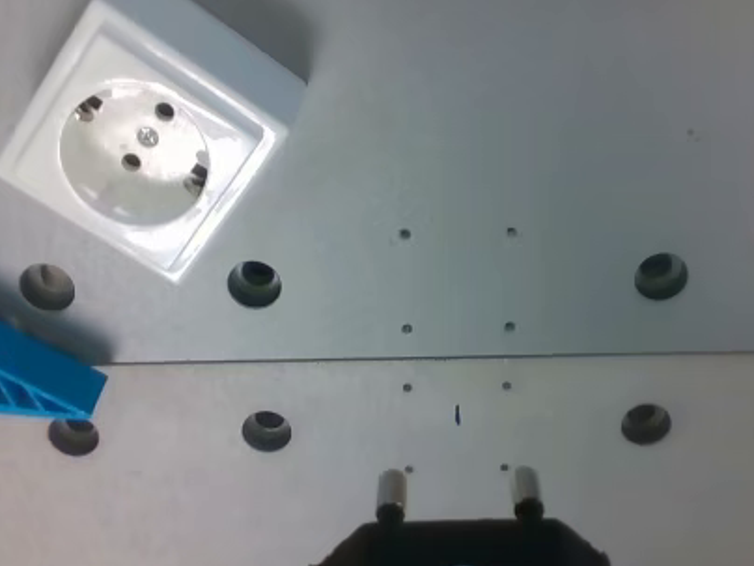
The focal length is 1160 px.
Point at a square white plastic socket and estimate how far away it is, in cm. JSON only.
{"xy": [157, 114], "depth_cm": 32.7}
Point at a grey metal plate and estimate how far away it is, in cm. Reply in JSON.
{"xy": [622, 68], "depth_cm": 35.6}
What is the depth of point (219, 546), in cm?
44.2
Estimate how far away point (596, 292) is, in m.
0.39
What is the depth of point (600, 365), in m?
0.41
